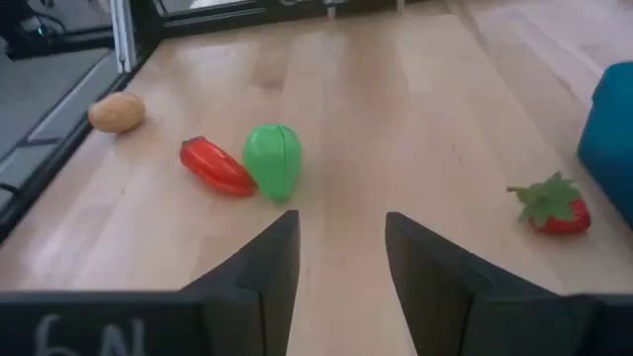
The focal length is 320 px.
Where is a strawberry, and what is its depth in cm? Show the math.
Pixel: (555, 211)
Opposite edges: (542, 183), (557, 233)
Span in the image = sqrt((557 - 542)**2 + (233 - 183)**2) = 52 px
Physical span ~ 3.3 cm
Depth = focal length * physical span / span in the image = 320 * 3.3 / 52 = 20.3 cm
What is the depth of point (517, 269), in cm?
20.0
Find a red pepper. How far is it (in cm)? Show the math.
Pixel: (208, 161)
Opposite edges: (206, 182), (227, 155)
Span in the image = sqrt((227 - 206)**2 + (182 - 155)**2) = 34 px
Physical span ~ 3.0 cm
Depth = focal length * physical span / span in the image = 320 * 3.0 / 34 = 28.2 cm
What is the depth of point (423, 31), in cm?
43.1
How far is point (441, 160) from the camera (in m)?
0.270
